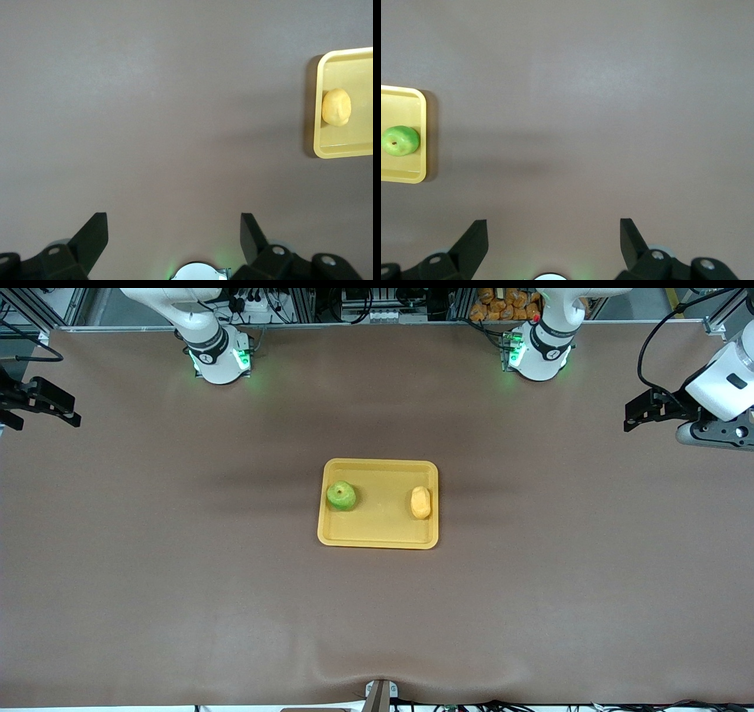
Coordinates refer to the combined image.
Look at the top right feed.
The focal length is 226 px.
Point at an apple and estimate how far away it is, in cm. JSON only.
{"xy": [399, 140], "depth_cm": 57.4}
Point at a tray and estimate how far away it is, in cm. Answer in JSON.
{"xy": [404, 169], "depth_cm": 65.3}
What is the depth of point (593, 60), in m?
0.607
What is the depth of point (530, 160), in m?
0.655
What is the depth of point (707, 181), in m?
0.670
